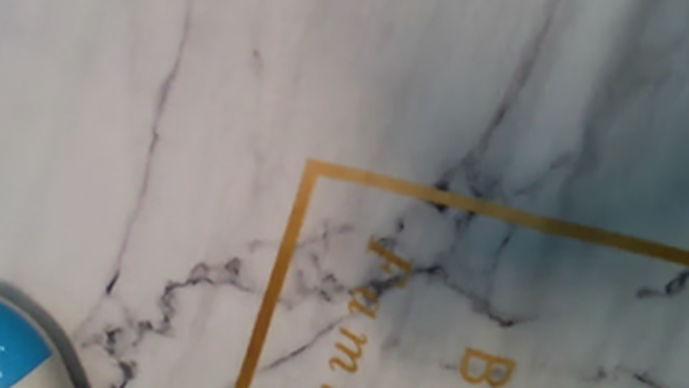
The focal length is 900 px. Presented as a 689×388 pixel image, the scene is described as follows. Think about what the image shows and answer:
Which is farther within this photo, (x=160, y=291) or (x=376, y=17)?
(x=160, y=291)

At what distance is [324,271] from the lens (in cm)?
33.8

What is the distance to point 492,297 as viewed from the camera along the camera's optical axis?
335 mm

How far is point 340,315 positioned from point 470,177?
0.231 ft

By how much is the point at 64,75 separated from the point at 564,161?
0.184m

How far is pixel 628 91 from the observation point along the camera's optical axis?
319mm

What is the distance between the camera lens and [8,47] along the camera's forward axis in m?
0.328

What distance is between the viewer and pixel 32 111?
332 millimetres

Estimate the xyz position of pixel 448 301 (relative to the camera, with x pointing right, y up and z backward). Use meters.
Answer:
(0.038, -0.039, -0.337)

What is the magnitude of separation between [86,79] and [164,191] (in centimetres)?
5.1

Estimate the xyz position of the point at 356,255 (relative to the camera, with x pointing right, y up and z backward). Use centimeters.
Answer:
(0.4, -2.2, -33.6)

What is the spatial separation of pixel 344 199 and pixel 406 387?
0.246ft

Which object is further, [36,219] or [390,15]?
[36,219]

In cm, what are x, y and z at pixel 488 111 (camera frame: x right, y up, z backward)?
(5.0, 2.9, -32.3)

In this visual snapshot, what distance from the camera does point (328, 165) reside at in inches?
12.98

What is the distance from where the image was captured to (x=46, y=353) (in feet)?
1.098

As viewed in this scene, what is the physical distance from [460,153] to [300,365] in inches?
3.95

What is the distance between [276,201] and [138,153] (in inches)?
2.17

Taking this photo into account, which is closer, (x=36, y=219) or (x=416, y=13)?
(x=416, y=13)

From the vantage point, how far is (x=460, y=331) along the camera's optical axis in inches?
13.33

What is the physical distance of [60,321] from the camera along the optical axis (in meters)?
0.348
